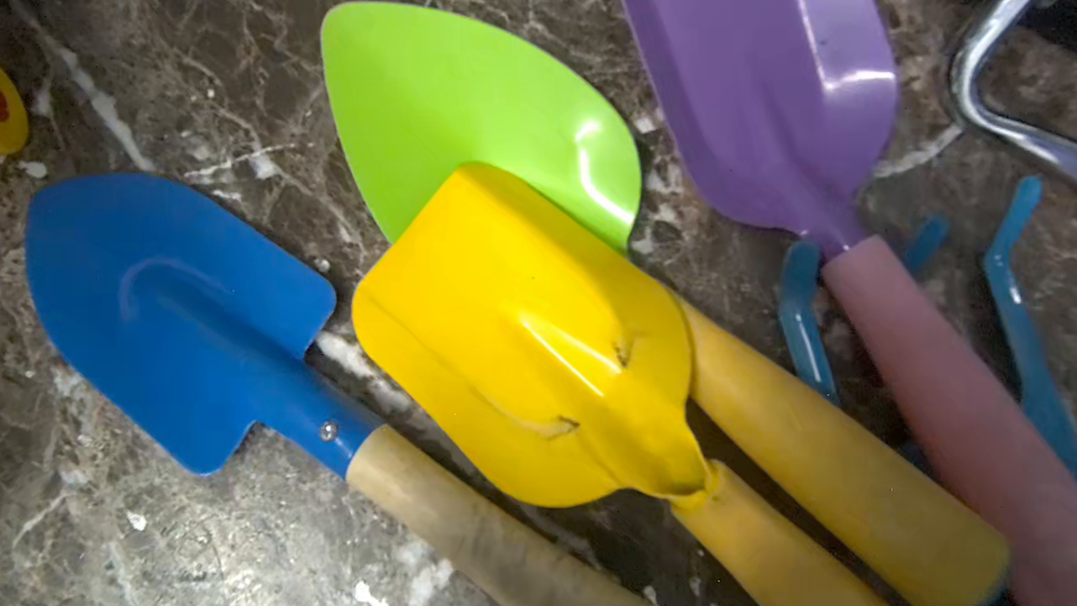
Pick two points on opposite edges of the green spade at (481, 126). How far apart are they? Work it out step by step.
True span ≈ 8.4 cm
Edges: (335, 120), (631, 133)
Span in pixels = sqrt((631 - 335)^2 + (133 - 120)^2) = 296 px
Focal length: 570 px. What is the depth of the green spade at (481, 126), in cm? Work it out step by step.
Depth = focal length * true span / span in pixels = 570 * 8.4 / 296 = 16.2 cm
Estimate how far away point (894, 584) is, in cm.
13.6
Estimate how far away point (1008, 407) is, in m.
0.141
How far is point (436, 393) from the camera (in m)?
0.152
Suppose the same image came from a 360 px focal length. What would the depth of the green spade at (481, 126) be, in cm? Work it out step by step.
Depth = focal length * true span / span in pixels = 360 * 8.4 / 296 = 10.2 cm
